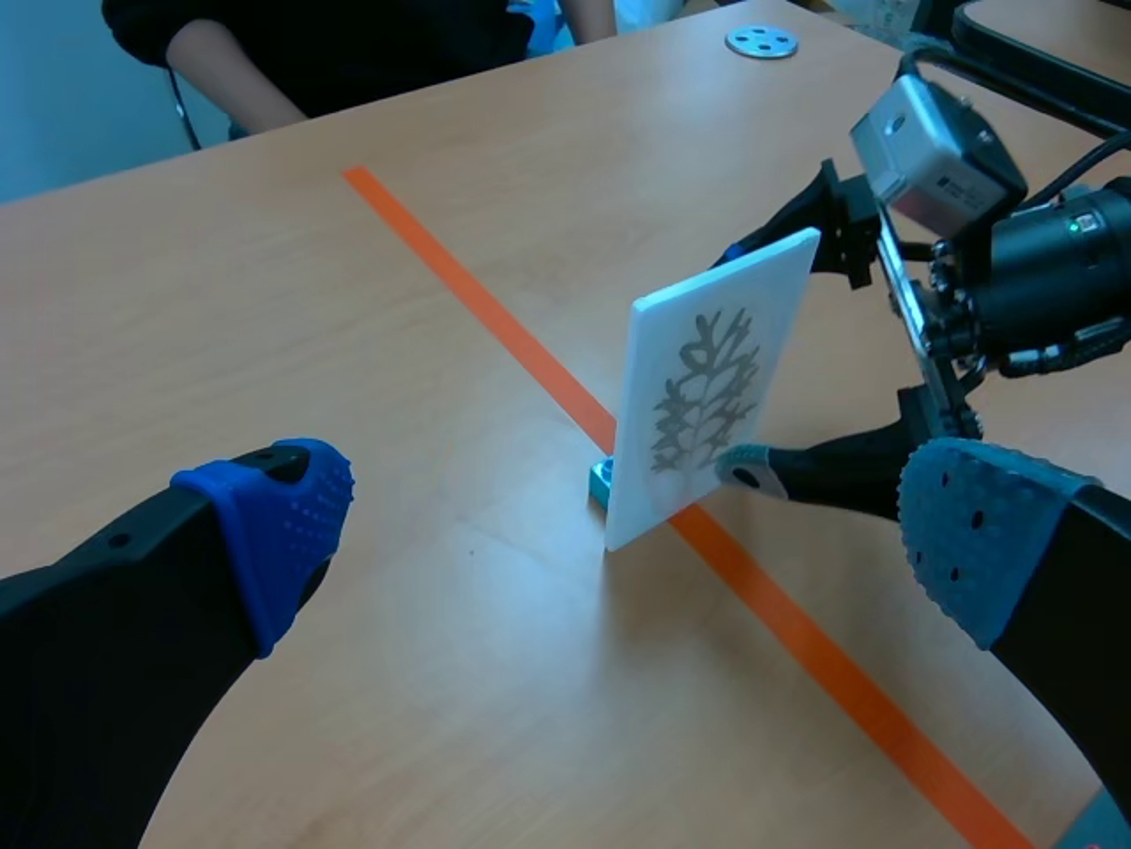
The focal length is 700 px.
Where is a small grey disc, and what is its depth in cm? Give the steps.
Pixel: (764, 43)
Edge pixels: (727, 41), (797, 41)
Size in the image = 797 - 727 = 70 px
Physical size ≈ 7.6 cm
Distance = focal length * physical size / size in the image = 700 * 7.6 / 70 = 76.0 cm
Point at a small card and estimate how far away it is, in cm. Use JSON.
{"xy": [709, 335], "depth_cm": 26.1}
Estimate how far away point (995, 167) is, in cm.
18.9
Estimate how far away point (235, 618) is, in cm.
9.0
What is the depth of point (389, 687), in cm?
30.1
